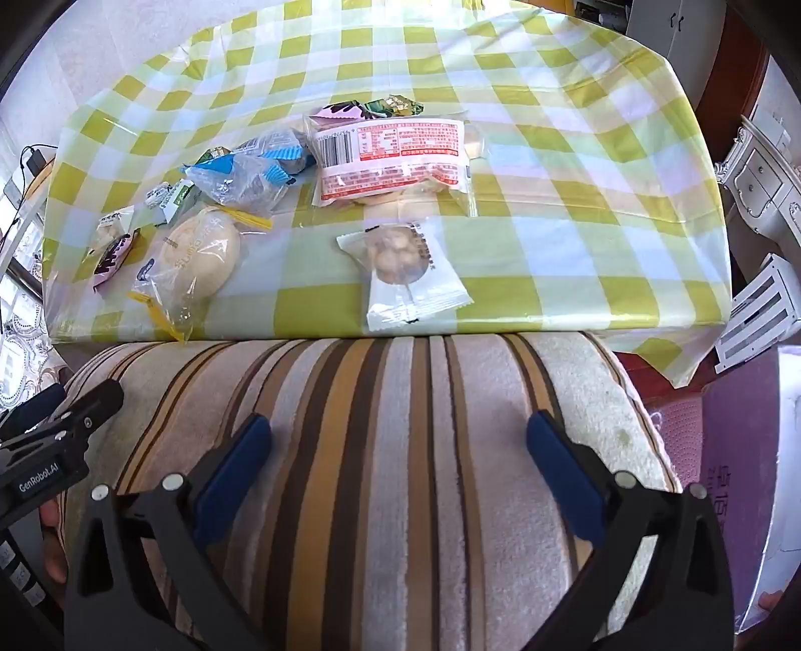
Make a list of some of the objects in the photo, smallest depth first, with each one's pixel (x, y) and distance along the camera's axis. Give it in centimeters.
- striped cushion: [399, 501]; 8.6 cm
- round bread in wrapper: [196, 259]; 16.2 cm
- blue plastic wrapper: [256, 176]; 16.8 cm
- red and white food package: [370, 158]; 17.4 cm
- white snack packet: [412, 279]; 17.8 cm
- green snack packet: [394, 105]; 26.9 cm

